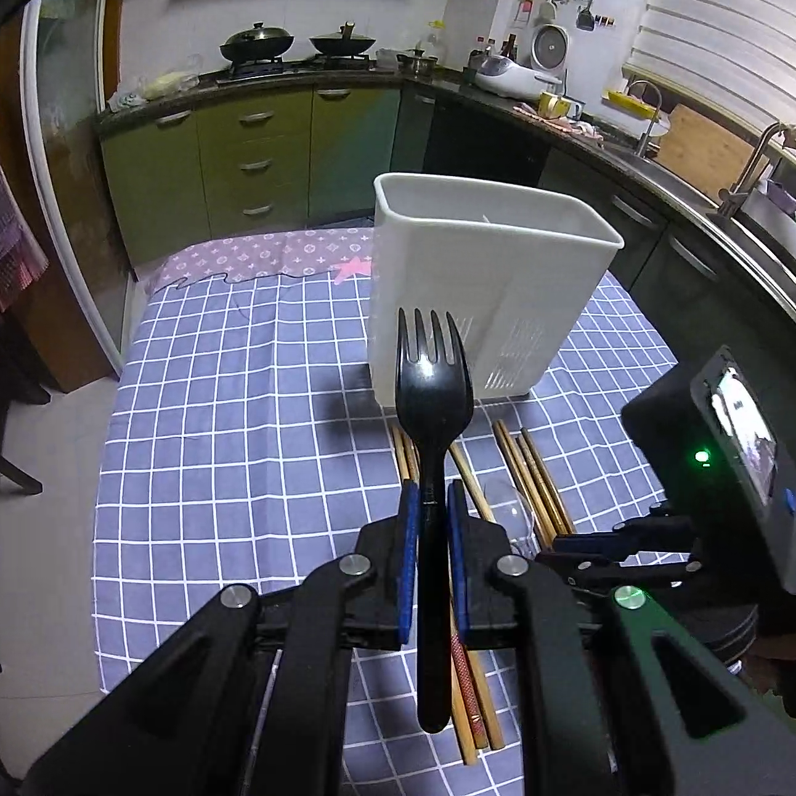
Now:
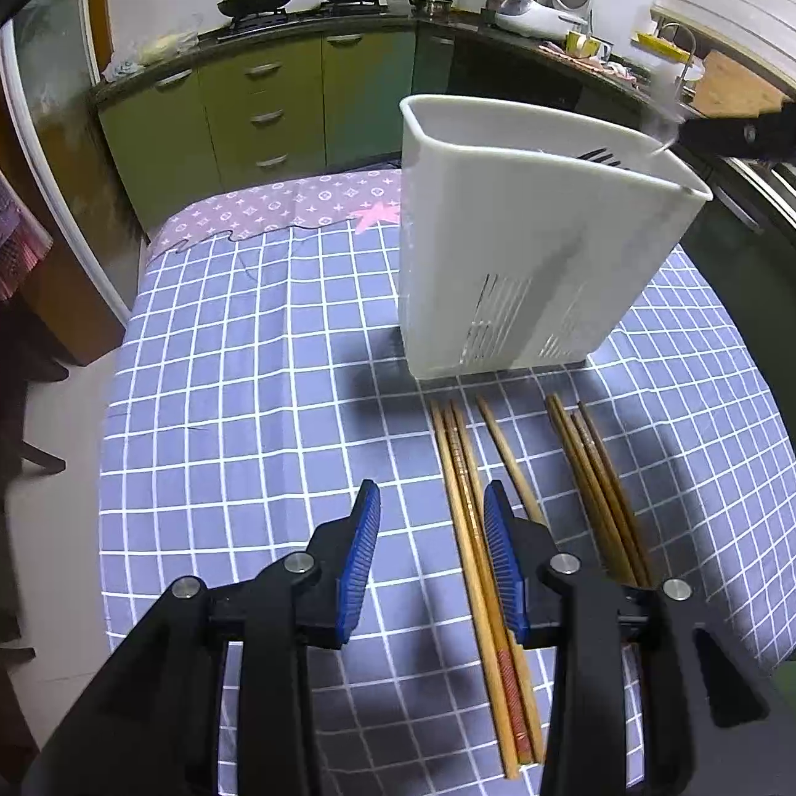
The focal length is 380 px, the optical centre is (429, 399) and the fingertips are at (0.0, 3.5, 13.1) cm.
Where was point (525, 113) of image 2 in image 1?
[476, 187]
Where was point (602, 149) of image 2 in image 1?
[540, 215]
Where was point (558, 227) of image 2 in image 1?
[497, 281]
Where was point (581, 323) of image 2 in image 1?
[520, 361]
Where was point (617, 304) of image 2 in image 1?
[550, 345]
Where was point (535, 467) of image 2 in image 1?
[482, 481]
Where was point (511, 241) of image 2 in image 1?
[454, 292]
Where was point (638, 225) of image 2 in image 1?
[557, 276]
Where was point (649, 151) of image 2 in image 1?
[578, 214]
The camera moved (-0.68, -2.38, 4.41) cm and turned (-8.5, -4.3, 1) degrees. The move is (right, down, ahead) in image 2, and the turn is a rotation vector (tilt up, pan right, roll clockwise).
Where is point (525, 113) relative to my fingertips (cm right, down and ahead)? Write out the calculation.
In image 1: (476, 187)
Lens distortion: too large to triangulate
Depth: about 14.0 cm
Right of the camera: about 4.6 cm
Down from the camera: about -13.7 cm
Offset = (right, down, depth) - fingertips = (4.6, -13.7, 14.0) - (0.0, 3.5, 13.1) = (4.6, -17.2, 0.9) cm
Between the fingers? no
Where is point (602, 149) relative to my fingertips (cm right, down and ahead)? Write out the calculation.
In image 1: (540, 215)
Lens distortion: too large to triangulate
Depth: about 15.3 cm
Right of the camera: about 9.1 cm
Down from the camera: about -13.2 cm
Offset = (right, down, depth) - fingertips = (9.1, -13.2, 15.3) - (0.0, 3.5, 13.1) = (9.1, -16.7, 2.2) cm
Between the fingers? no
